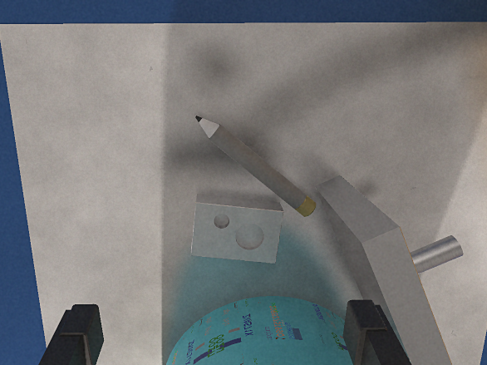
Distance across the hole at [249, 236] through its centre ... 2.2 cm
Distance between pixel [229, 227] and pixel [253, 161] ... 5.2 cm
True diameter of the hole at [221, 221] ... 1.2 cm
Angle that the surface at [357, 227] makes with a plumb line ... 0 deg
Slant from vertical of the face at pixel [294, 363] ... 1 deg
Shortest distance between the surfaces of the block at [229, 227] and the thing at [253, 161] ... 0.4 cm
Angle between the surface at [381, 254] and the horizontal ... 0 deg
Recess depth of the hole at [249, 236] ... 0.4 cm
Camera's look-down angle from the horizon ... 75 deg
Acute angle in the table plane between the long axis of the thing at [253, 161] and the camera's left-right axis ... 40 deg
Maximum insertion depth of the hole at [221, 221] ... 0.6 cm
